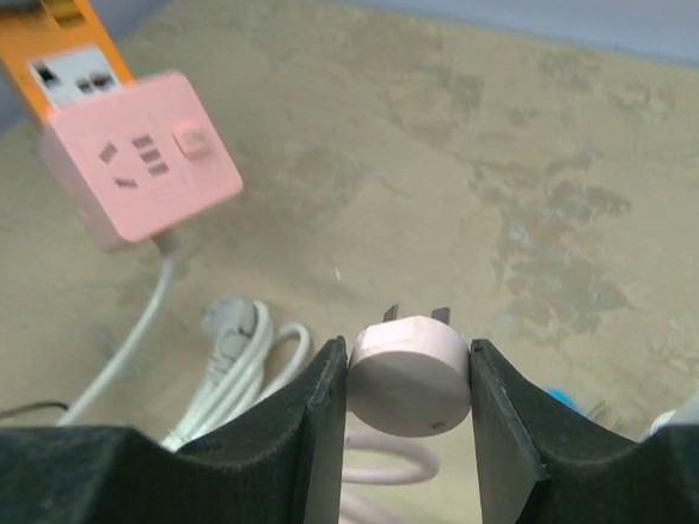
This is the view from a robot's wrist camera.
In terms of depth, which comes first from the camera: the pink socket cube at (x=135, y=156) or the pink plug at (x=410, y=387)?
The pink plug
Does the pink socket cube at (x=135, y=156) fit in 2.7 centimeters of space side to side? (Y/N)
N
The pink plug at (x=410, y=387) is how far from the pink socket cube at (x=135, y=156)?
Around 6.1 inches
